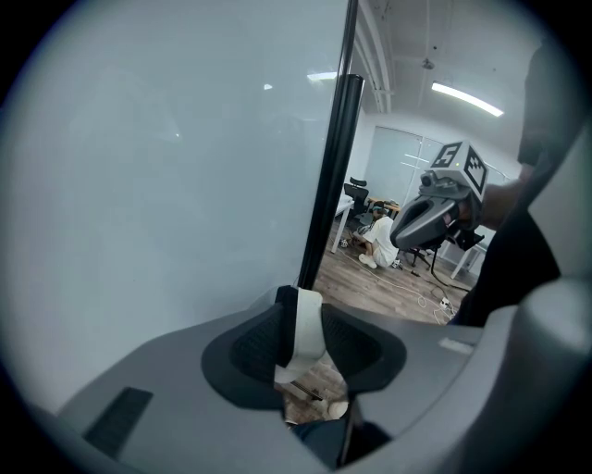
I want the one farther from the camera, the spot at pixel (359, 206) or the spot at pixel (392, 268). the spot at pixel (359, 206)
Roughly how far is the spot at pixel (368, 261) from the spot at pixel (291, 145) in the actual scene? ~2.064 m
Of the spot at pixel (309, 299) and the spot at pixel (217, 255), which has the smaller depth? the spot at pixel (217, 255)
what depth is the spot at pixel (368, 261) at ~1.833 m
